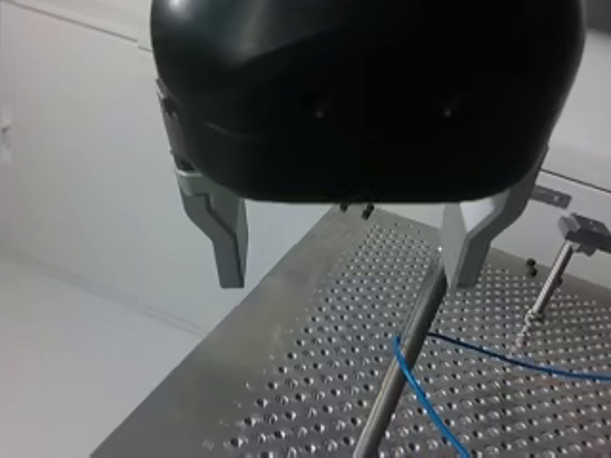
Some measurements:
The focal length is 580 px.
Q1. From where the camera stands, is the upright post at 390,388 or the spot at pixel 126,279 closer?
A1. Of the upright post at 390,388 and the spot at pixel 126,279, nearest the camera position is the upright post at 390,388.

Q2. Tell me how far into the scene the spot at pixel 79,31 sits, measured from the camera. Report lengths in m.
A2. Looking through the camera, the spot at pixel 79,31 is about 1.333 meters away.

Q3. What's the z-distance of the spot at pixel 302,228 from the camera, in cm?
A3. The distance between the lens and the spot at pixel 302,228 is 132.0 centimeters.

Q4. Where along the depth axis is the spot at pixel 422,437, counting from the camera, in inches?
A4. The camera is separated from the spot at pixel 422,437 by 15.0 inches.

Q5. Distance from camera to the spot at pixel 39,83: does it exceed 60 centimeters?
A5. yes

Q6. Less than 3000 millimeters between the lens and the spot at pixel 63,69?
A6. yes

